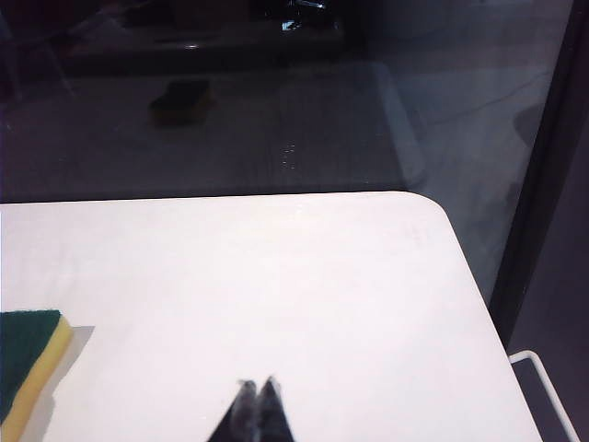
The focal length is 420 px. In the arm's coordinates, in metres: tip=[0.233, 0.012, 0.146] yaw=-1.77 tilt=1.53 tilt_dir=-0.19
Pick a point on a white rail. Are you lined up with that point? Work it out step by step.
White rail: at (548, 388)
Going straight down, the gripper lands: below the picture
Gap right in the picture ≈ 0.168 m
Gap up in the picture ≈ 0.127 m
Picture right, in the arm's axes = (cos(yaw), sin(yaw)) = (cos(-1.77), sin(-1.77)) = (-0.198, -0.980)
Picture up, in the arm's axes = (-sin(yaw), cos(yaw)) = (0.980, -0.198)
Move = gap right × picture right + gap up × picture up = 0.168 × (-0.198, -0.980) + 0.127 × (0.980, -0.198) = (0.091, -0.190) m
Goal = tip + move = (0.233, 0.012) + (0.091, -0.190) = (0.324, -0.178) m
Distance to move = √(0.091² + (-0.190)²) = 0.211 m
Lined up (within 0.02 m)? 0.211 ≥ 0.02, so no
